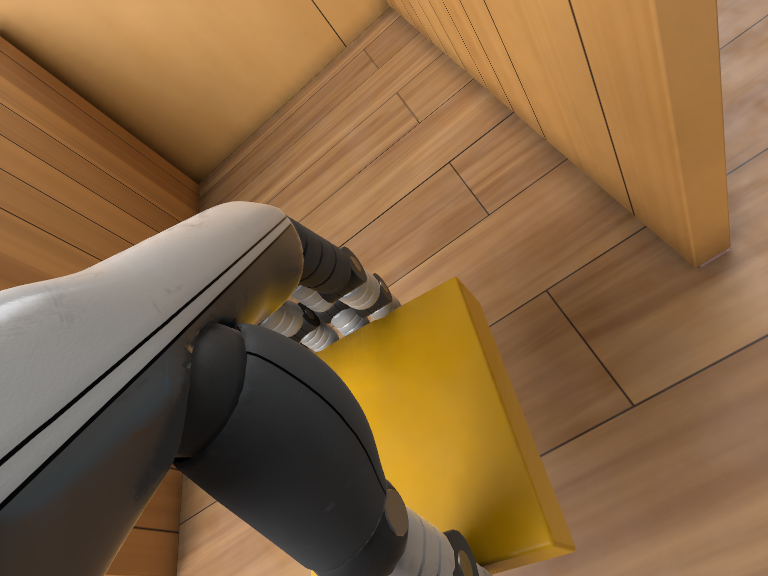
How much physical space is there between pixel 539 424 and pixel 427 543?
0.259m

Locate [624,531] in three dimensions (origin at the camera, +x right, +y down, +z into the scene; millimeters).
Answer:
(165, 167, 301)

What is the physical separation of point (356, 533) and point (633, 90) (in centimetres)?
28.1

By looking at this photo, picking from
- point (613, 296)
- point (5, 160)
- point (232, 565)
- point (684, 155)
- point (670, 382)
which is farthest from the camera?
point (5, 160)

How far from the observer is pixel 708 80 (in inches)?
9.22

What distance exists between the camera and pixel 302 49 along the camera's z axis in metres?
1.006

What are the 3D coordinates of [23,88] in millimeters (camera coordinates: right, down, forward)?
(-659, -364, 803)

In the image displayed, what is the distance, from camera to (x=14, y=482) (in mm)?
61

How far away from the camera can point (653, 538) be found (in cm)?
29.1

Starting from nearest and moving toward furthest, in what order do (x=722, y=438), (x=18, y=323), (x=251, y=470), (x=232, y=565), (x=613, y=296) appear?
(x=18, y=323), (x=251, y=470), (x=722, y=438), (x=613, y=296), (x=232, y=565)

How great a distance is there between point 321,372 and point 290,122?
0.995 m

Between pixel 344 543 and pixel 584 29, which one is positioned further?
pixel 584 29

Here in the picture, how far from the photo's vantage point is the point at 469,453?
7.87 inches

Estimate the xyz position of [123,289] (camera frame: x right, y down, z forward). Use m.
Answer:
(-0.053, 0.000, 0.089)

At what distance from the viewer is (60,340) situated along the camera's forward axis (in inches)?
2.96

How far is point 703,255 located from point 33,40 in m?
1.177

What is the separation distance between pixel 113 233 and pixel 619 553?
2.754ft

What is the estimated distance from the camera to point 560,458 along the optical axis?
34.6 centimetres

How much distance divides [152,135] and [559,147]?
0.955 meters

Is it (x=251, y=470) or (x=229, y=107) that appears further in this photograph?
(x=229, y=107)

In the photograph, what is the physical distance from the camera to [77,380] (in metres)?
0.074

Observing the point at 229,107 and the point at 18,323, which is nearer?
the point at 18,323

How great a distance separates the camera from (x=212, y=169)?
114.1 centimetres
